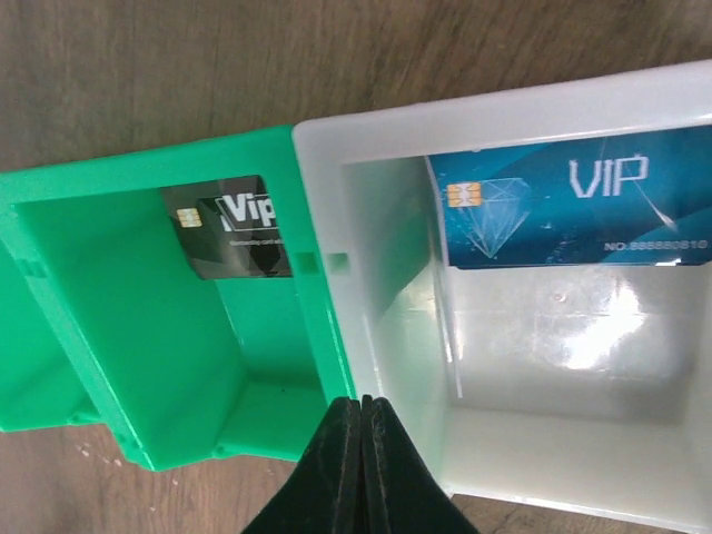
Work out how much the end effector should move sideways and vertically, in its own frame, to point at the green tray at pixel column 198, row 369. It's 84 millimeters left and 72 millimeters down.
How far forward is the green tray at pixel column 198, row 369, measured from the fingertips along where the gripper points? About 108 millimeters, forward only.
